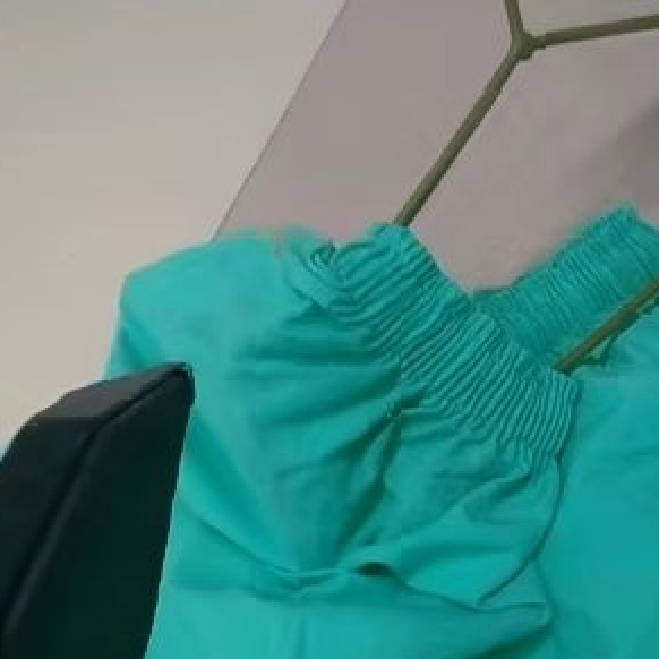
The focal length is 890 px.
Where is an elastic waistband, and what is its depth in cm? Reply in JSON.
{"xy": [458, 356], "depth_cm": 26.5}
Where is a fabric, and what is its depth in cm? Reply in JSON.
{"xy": [494, 605], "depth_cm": 23.6}
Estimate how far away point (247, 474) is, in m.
0.244
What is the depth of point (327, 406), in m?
0.253
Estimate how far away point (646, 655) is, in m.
0.218
